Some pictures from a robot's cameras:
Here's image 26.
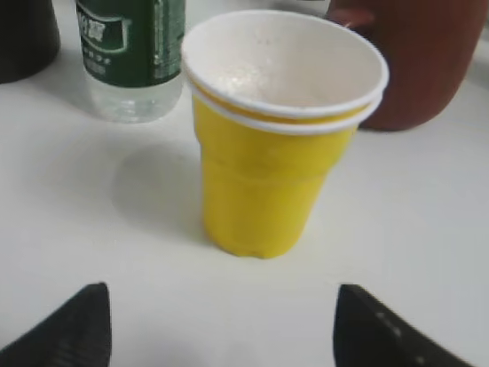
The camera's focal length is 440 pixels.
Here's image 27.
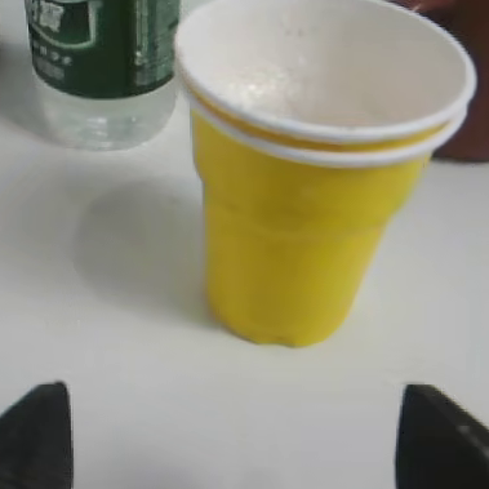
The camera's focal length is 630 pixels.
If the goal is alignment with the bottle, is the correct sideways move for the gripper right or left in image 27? left
